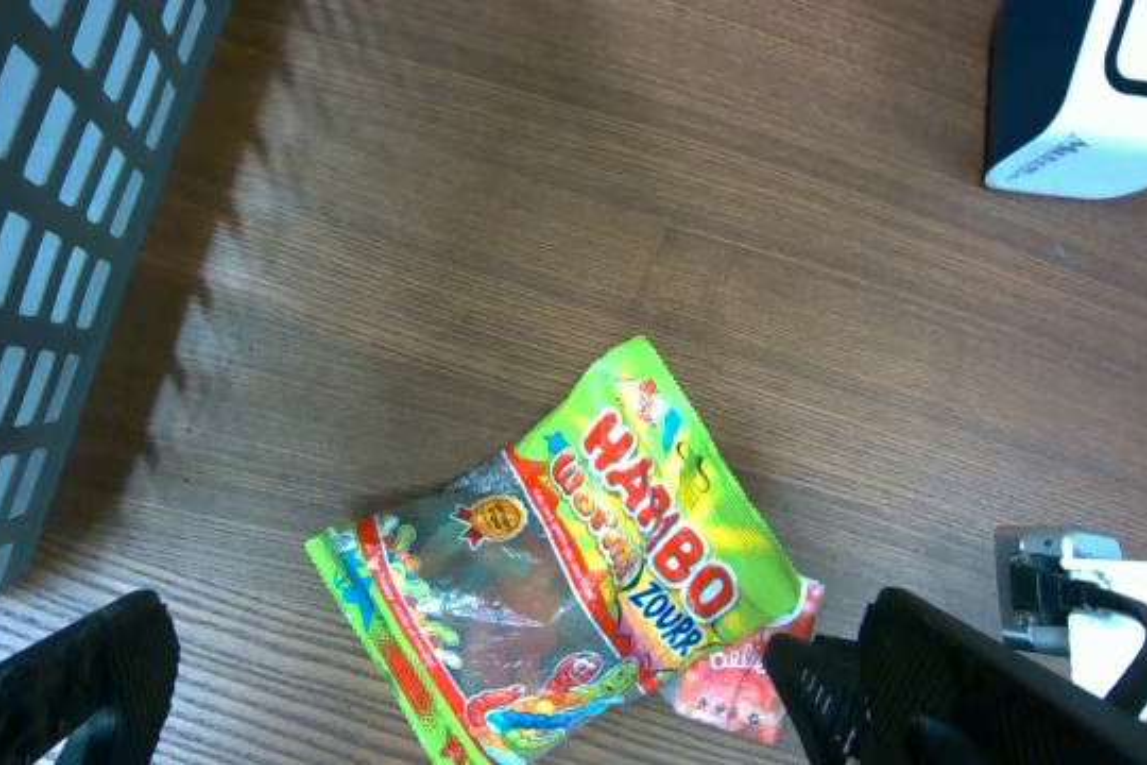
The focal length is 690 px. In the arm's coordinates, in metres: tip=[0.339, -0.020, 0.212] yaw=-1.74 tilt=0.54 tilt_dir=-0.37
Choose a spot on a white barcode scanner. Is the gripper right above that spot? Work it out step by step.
White barcode scanner: at (1094, 83)
Going straight down, the gripper lands at: (462, 497)
Error right in the image ≈ 0.270 m
Error up in the image ≈ 0.181 m
Image right, in the arm's axes = (cos(yaw), sin(yaw)) = (cos(-1.74), sin(-1.74)) = (-0.168, -0.986)
Image up, in the arm's axes = (-sin(yaw), cos(yaw)) = (0.986, -0.168)
Move = error right × image right + error up × image up = 0.270 × (-0.168, -0.986) + 0.181 × (0.986, -0.168) = (0.133, -0.297) m
Target = tip + move = (0.339, -0.020) + (0.133, -0.297) = (0.472, -0.317) m
Length of the move = √(0.133² + (-0.297)²) = 0.325 m
Lined up (within 0.02 m)? 0.325 ≥ 0.02, so no
